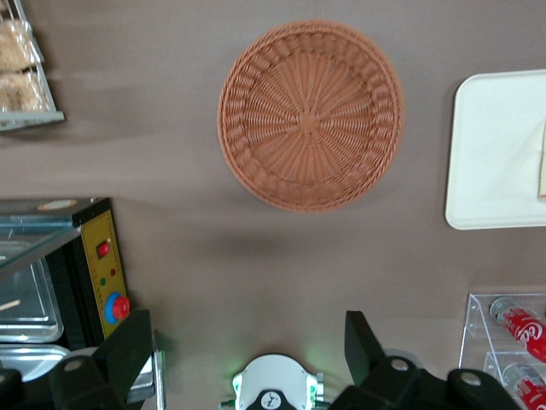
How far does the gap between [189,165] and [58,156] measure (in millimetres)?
252

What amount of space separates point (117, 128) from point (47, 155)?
5.97 inches

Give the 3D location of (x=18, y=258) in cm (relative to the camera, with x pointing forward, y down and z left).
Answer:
(41.0, 6.1, 32.0)

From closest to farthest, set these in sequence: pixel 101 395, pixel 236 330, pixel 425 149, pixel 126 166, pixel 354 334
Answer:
pixel 101 395 → pixel 354 334 → pixel 425 149 → pixel 126 166 → pixel 236 330

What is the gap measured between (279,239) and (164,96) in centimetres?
33.3

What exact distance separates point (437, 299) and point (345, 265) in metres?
0.201

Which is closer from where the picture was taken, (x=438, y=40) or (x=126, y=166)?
(x=438, y=40)

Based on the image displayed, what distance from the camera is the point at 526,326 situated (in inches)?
22.05

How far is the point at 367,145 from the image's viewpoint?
0.562 metres

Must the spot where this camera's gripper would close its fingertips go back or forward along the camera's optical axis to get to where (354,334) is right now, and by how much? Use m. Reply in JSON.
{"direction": "back", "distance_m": 0.036}

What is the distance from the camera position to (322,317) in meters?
0.688

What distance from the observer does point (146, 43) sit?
55.3 centimetres

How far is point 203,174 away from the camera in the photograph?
0.613 metres

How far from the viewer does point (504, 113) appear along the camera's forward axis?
21.60 inches

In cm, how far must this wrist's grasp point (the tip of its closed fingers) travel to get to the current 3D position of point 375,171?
43.8

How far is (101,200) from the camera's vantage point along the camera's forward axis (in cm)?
60.6

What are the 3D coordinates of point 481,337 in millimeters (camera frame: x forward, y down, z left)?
(677, 264, -425)

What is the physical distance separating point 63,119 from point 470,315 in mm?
864

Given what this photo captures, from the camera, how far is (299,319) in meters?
0.693

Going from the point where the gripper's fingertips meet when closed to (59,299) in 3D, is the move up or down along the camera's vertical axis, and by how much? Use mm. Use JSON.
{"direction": "down", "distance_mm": 99}

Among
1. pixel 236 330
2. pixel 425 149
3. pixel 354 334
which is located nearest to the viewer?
pixel 354 334

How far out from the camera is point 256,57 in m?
0.505

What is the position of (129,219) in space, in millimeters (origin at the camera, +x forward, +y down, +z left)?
(649, 21, 287)

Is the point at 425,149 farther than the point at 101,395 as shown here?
Yes

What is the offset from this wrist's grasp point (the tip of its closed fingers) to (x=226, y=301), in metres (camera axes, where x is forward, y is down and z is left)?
(0.526, 0.138, 0.090)

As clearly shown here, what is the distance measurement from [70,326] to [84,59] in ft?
1.519

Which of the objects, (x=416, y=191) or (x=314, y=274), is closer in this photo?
(x=416, y=191)
